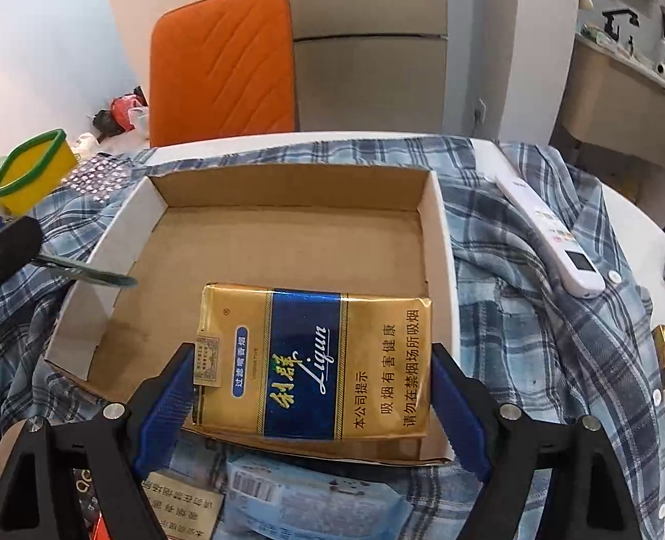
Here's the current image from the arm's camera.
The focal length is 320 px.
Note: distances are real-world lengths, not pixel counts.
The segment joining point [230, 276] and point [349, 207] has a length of 0.105 meters.
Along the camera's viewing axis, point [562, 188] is 0.231 meters out.
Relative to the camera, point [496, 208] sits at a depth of 0.216 meters.
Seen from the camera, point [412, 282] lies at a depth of 0.202 meters.
